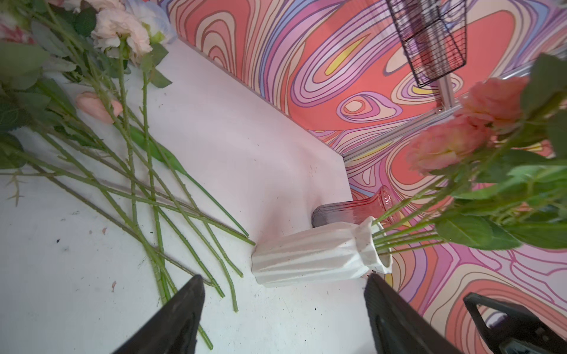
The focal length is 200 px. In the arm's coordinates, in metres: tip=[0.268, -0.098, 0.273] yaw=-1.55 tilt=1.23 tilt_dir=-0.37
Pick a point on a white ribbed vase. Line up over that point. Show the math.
White ribbed vase: at (313, 257)
Spot straight below the gripper: (124, 308)
Error right in the picture ≈ 0.182 m
Error up in the picture ≈ 0.058 m
Picture right, in the arm's axes = (cos(yaw), sin(yaw)) = (cos(-1.55), sin(-1.55)) = (0.021, -1.000)
Picture up, in the arm's axes = (-sin(yaw), cos(yaw)) = (1.000, 0.021)
Move = error right × picture right + error up × picture up = 0.182 × (0.021, -1.000) + 0.058 × (1.000, 0.021) = (0.062, -0.181) m
New position = tip + move = (0.268, -0.098) + (0.062, -0.181) = (0.330, -0.279) m
Length of the move = √(0.062² + (-0.181)²) = 0.191 m
Lined up before the move (within 0.02 m)? 0.191 ≥ 0.02, so no
